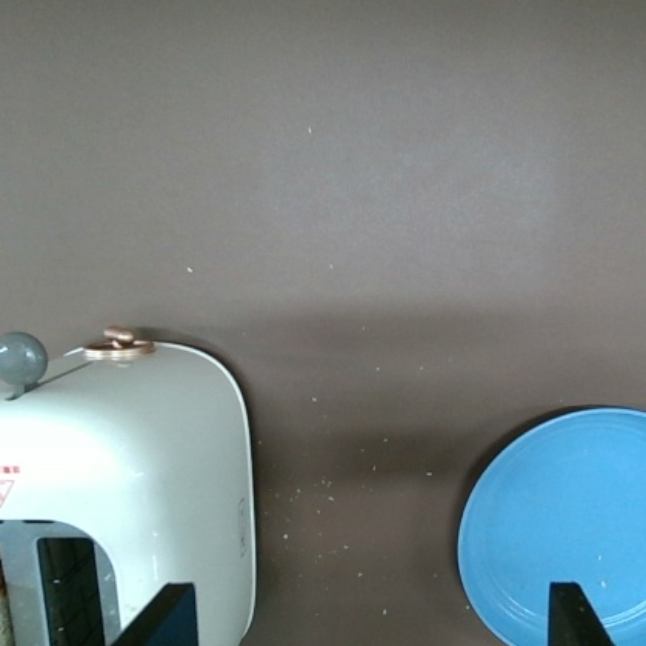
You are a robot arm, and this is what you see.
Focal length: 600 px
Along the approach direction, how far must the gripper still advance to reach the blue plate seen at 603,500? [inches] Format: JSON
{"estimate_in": 10.4}
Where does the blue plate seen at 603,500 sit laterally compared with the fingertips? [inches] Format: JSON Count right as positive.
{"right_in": 5.9}
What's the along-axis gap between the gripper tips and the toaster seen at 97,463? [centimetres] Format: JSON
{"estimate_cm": 9.2}
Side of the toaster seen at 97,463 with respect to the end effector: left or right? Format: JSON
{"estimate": "left"}
